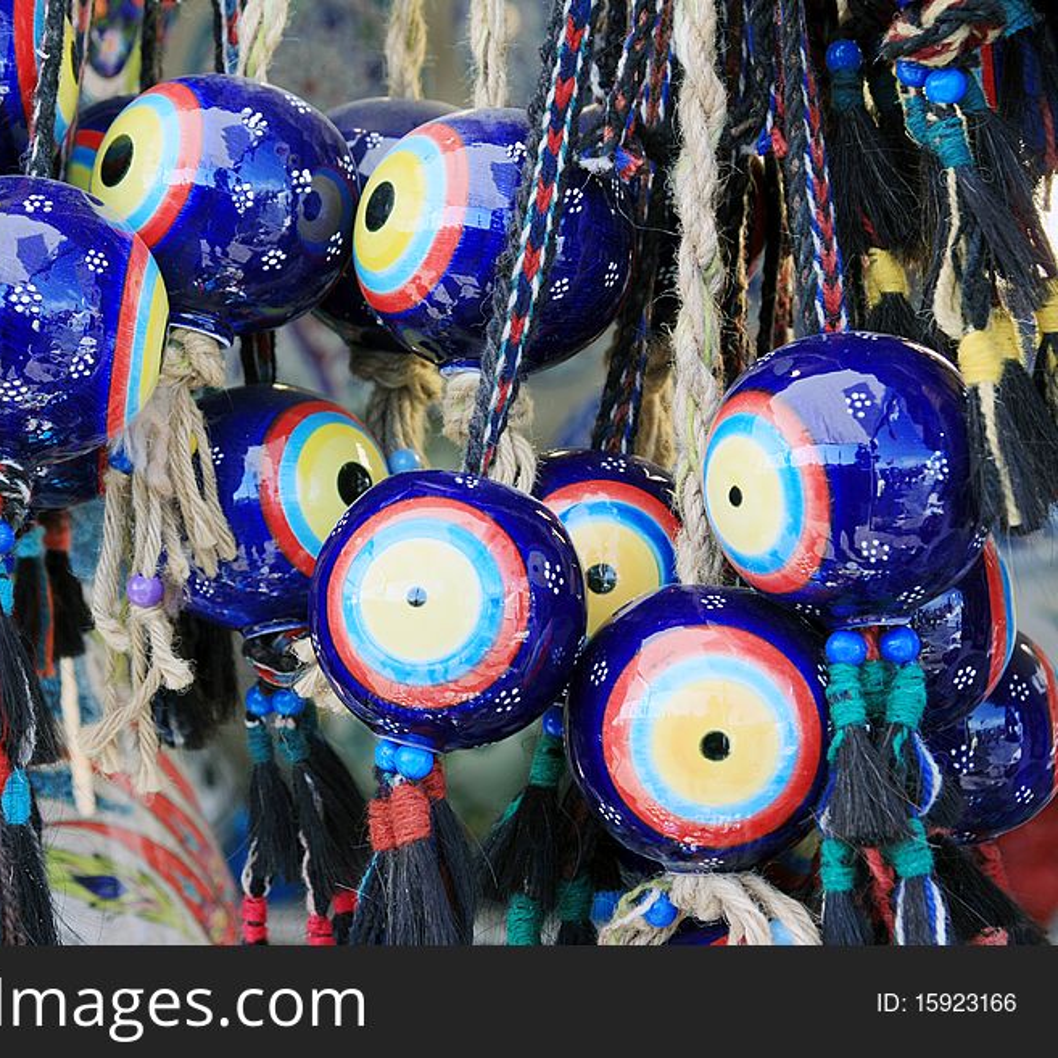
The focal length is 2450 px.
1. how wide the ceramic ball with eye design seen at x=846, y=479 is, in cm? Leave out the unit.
7.0
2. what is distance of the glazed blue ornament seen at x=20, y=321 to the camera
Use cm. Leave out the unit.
59.7
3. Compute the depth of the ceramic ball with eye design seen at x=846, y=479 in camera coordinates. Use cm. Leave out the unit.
58.0
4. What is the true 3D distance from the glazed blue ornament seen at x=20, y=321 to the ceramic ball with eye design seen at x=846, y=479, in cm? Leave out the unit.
20.2
